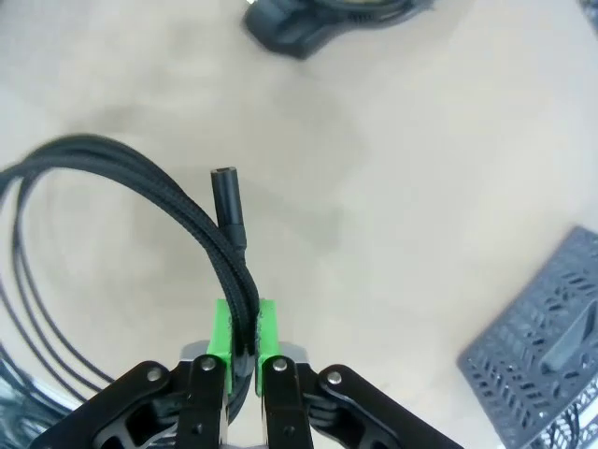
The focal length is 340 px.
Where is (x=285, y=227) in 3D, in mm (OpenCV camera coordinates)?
(-9, -3, 222)

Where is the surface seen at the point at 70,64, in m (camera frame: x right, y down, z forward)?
(-0.140, -0.103, 0.157)

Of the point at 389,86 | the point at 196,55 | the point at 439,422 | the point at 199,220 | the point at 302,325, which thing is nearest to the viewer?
the point at 199,220

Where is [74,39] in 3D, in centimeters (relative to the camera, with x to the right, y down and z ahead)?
(-13.7, -11.7, 15.1)

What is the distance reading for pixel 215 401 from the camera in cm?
8.5

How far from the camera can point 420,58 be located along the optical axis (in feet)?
0.621

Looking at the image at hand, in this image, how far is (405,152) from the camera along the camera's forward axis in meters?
0.213

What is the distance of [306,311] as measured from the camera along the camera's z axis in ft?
0.822

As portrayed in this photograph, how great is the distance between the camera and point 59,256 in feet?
0.669

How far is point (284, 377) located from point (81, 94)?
0.194 meters

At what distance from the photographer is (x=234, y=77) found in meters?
0.180

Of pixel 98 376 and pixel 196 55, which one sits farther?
pixel 98 376

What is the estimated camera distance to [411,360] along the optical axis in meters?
0.292

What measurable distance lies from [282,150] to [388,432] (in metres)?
0.164

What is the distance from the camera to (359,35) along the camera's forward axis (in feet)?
0.587

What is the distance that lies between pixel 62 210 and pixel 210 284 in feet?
0.388

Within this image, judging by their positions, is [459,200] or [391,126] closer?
[391,126]

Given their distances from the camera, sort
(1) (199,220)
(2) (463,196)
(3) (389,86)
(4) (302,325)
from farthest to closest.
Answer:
(4) (302,325) → (2) (463,196) → (3) (389,86) → (1) (199,220)

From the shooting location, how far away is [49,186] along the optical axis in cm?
18.4

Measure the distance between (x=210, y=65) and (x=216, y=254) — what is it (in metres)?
0.118

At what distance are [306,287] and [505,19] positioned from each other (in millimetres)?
252

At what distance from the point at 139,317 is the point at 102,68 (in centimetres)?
17.6

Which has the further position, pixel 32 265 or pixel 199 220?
pixel 32 265
